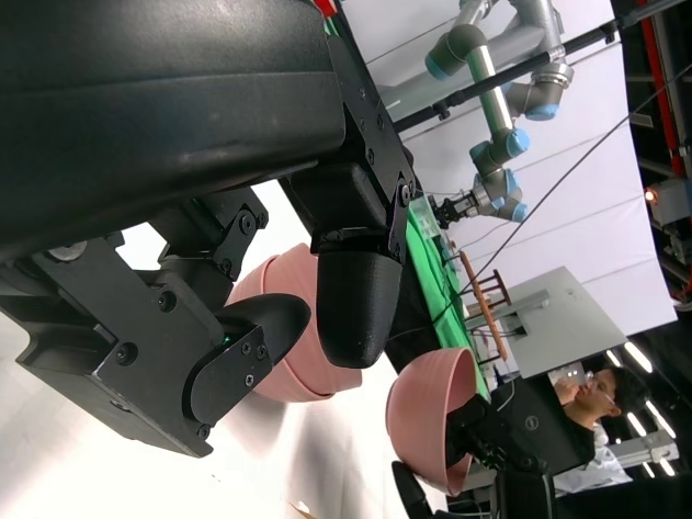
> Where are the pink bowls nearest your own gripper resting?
They are on the white tabletop.
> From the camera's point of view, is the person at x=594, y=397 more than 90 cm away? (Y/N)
Y.
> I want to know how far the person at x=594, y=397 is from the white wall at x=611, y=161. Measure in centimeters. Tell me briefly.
Looks like 141 cm.
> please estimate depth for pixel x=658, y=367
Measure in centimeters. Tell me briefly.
Approximately 443 cm.
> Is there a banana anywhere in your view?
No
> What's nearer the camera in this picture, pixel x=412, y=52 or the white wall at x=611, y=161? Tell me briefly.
Pixel x=412, y=52, it seems.
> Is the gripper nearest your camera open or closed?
Open
